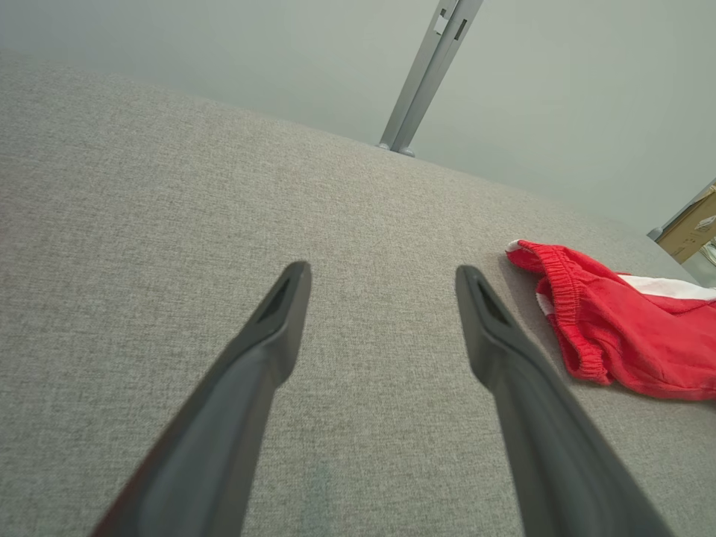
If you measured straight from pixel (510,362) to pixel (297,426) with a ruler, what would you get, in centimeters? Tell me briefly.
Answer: My estimate is 11.3 centimeters.
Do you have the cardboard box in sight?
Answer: Yes
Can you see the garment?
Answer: Yes
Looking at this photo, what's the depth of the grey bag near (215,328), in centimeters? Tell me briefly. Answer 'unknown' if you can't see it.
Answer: unknown
